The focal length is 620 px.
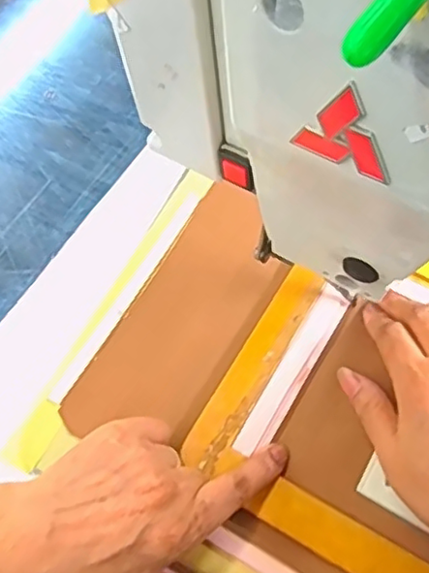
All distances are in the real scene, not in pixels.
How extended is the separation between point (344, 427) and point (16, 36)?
1.310 ft

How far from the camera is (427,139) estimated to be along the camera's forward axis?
0.613 feet

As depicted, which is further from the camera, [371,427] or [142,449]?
[371,427]

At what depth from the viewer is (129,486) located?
297 mm

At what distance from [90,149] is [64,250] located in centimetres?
8.7

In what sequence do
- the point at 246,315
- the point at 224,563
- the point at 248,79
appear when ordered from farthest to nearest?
the point at 246,315, the point at 224,563, the point at 248,79

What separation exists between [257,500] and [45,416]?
0.450 feet

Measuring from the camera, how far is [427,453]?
0.297m

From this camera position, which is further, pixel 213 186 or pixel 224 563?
pixel 213 186

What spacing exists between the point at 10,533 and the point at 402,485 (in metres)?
0.192

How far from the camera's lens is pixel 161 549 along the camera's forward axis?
291 millimetres

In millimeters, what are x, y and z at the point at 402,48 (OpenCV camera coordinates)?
(53, -66, 169)

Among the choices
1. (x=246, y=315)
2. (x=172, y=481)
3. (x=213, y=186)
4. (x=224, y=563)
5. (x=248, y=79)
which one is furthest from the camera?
(x=213, y=186)

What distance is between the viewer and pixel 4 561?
0.290 metres

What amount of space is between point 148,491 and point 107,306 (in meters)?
0.145

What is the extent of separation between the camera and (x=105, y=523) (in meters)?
0.293

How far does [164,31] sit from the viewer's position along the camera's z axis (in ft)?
0.744

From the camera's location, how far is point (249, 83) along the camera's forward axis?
0.216 metres

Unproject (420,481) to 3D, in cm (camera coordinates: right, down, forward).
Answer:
(10.3, 9.7, 29.8)

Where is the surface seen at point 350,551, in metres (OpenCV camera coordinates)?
(0.074, 0.145, 0.329)

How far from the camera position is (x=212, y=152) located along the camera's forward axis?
279 mm

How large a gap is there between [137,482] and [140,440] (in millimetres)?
22
